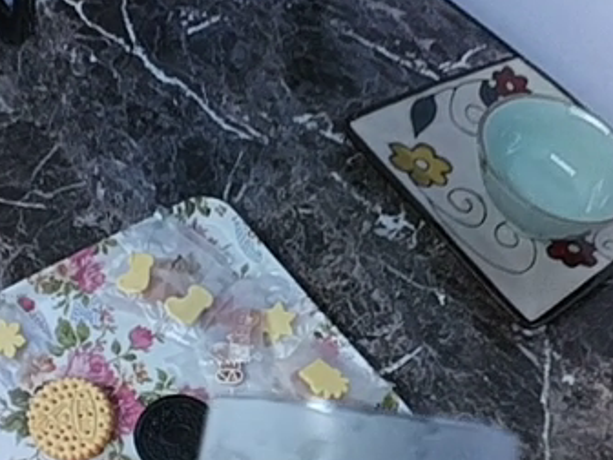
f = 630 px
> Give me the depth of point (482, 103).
roughly 50.8 centimeters
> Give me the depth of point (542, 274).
roughly 40.6 centimeters
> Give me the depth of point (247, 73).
roughly 51.3 centimeters
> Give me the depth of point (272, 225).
roughly 42.1 centimeters
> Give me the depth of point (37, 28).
roughly 52.2 centimeters
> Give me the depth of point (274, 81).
roughly 51.1 centimeters
